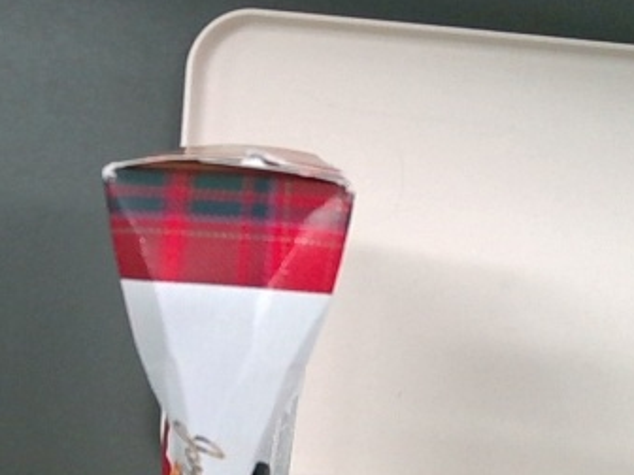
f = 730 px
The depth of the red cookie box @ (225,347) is 13.1 centimetres.
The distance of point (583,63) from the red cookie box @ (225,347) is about 35.0 centimetres.
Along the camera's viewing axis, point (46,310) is 40.5 centimetres out.
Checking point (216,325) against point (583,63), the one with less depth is point (216,325).
